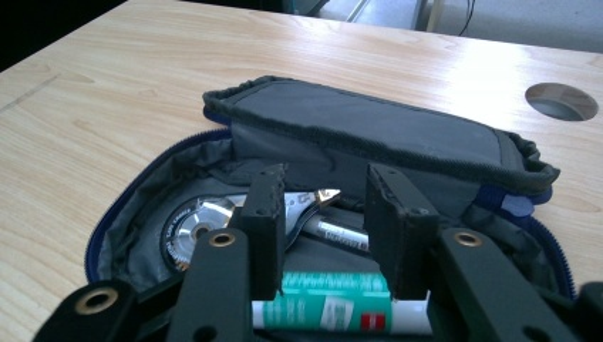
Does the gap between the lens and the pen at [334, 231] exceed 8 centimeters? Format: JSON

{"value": true}

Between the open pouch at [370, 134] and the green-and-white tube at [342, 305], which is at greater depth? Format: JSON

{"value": "open pouch"}

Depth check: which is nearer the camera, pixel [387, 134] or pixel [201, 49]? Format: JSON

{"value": "pixel [387, 134]"}

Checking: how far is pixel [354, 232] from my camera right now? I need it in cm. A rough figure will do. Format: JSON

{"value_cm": 18}

